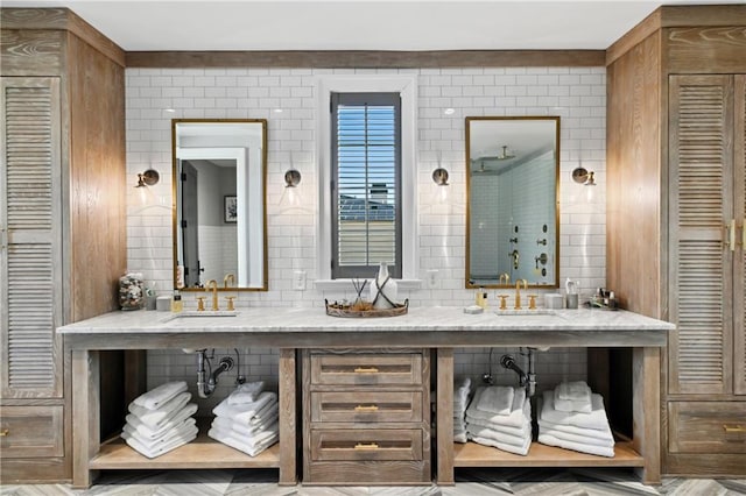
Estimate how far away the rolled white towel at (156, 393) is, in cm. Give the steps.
Edge pixels: (139, 406), (186, 381)
Physical span ≈ 33.1 cm
Span in pixels = √((186 − 139)² + (406 − 381)²) = 53 px
Focal length ≈ 520 px
Depth = focal length × physical span / span in pixels = 520 × 33.1 / 53 = 324.8 cm
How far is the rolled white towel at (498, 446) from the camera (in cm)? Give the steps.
Edge pixels: (469, 439), (529, 448)
Physical span ≈ 36.3 cm
Span in pixels = √((529 − 469)² + (448 − 439)²) = 61 px
Depth = focal length × physical span / span in pixels = 520 × 36.3 / 61 = 309.4 cm
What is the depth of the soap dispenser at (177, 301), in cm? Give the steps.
Edge pixels: (177, 290), (177, 312)
Physical span ≈ 15.2 cm
Span in pixels = 312 − 290 = 22 px
Depth = focal length × physical span / span in pixels = 520 × 15.2 / 22 = 359.3 cm
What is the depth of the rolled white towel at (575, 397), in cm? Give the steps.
Edge pixels: (553, 396), (591, 396)
Physical span ≈ 23.7 cm
Span in pixels = 591 − 553 = 38 px
Depth = focal length × physical span / span in pixels = 520 × 23.7 / 38 = 324.3 cm
